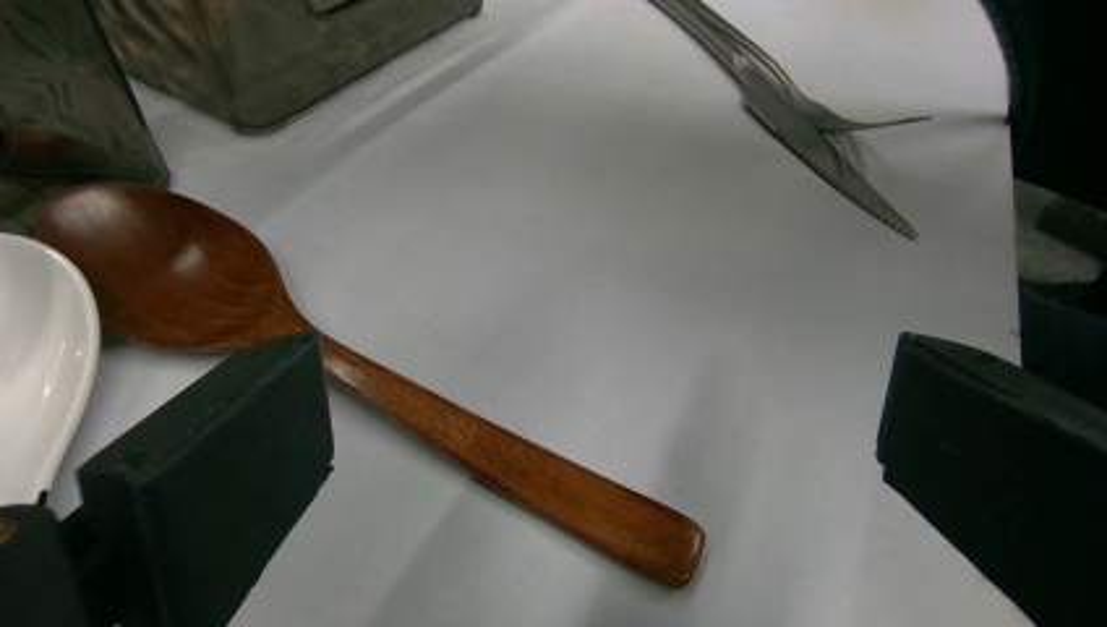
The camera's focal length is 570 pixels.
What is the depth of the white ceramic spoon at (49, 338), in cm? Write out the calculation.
Real size ~ 5.4 cm
Edges: (49, 249), (49, 489)
Size in the image = 489 - 249 = 240 px
Distance = focal length * real size / size in the image = 570 * 5.4 / 240 = 12.8 cm
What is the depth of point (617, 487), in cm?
13.1
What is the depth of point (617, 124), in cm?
23.7
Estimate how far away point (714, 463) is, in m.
0.142
